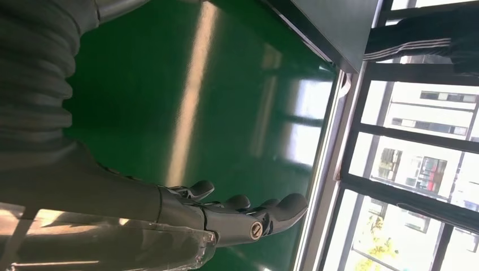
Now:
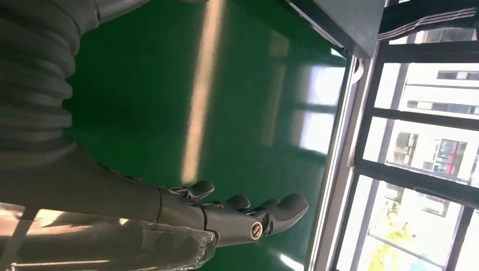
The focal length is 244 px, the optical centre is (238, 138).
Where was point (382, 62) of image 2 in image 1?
[369, 79]
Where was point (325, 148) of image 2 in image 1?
[311, 160]
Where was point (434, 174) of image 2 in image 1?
[416, 190]
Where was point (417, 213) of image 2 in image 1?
[400, 228]
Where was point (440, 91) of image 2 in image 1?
[423, 110]
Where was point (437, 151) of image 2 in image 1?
[419, 167]
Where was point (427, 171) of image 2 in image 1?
[409, 187]
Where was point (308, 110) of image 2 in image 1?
[297, 122]
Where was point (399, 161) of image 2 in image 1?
[383, 176]
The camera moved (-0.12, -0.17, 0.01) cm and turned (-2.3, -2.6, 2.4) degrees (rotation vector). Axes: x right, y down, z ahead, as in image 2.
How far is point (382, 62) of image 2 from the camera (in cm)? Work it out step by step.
Same point in image 1: (369, 79)
Lens distortion: small
With the camera's turn undone = (369, 79) rotated by (2.3, 2.6, -2.4) degrees = (382, 61)
Shift in y = 61 - 62 = -1 px, too small to triangulate
Depth ≈ 214.5 cm
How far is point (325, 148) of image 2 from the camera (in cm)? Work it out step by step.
Same point in image 1: (311, 160)
Lens distortion: small
With the camera's turn undone = (311, 160) rotated by (2.3, 2.6, -2.4) degrees = (324, 147)
Shift in x = 324 - 325 = -1 px, too small to triangulate
Depth ≈ 64.2 cm
